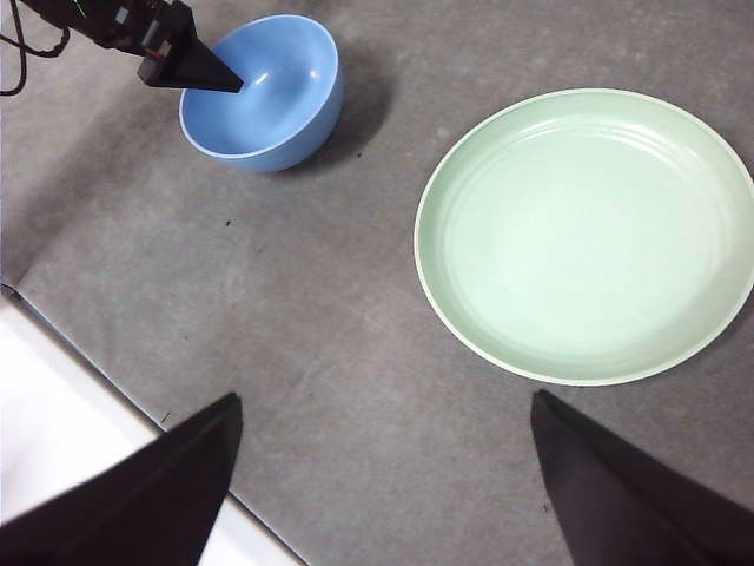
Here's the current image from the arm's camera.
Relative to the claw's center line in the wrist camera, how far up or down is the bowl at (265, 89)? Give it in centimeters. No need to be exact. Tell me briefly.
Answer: About 6 centimetres up.
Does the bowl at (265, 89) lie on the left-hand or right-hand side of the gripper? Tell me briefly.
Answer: Looks like left.
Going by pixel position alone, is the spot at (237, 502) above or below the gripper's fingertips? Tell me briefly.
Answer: In the picture, the spot at (237, 502) is below the gripper's fingertips.
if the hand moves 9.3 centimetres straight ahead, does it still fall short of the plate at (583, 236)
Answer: yes
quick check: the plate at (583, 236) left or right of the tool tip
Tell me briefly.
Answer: The plate at (583, 236)? right.
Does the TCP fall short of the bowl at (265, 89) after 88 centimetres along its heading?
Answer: no
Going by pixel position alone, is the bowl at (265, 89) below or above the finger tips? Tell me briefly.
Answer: In the photo, the bowl at (265, 89) is above the finger tips.
